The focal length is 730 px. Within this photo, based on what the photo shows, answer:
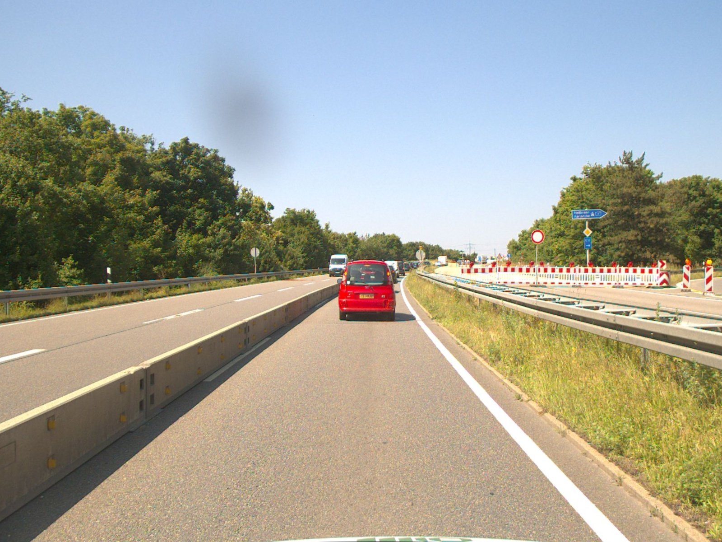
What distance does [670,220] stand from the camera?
77246mm

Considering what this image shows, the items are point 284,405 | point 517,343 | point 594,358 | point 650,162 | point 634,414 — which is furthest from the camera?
point 650,162

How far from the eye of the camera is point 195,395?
8.67 m

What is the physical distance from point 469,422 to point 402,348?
21.2ft

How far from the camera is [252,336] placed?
1354 centimetres

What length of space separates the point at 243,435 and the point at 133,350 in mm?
7120

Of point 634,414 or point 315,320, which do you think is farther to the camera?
point 315,320

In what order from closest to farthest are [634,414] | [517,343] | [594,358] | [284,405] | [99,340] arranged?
1. [634,414]
2. [284,405]
3. [594,358]
4. [517,343]
5. [99,340]

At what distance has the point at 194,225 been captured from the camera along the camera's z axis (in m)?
63.8

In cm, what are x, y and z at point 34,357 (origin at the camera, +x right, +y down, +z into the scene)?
(-538, 136, 1215)

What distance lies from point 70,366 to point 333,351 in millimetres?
4412

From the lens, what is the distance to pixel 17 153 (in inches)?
1381

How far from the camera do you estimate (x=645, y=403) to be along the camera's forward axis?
6.79 m

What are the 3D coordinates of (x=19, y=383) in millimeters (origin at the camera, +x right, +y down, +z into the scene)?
(-4420, 1390, 9526)

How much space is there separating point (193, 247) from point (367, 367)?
50.9 m

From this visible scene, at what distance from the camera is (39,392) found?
8.75 meters

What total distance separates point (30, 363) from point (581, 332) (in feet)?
27.7

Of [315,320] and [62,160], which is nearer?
[315,320]

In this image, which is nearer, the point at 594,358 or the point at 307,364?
the point at 594,358

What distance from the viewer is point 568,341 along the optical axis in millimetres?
10118

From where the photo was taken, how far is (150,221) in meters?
48.4

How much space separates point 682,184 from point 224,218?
4876cm

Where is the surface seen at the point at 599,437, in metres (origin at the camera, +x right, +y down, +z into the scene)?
(2.02, 1.35, 6.14)
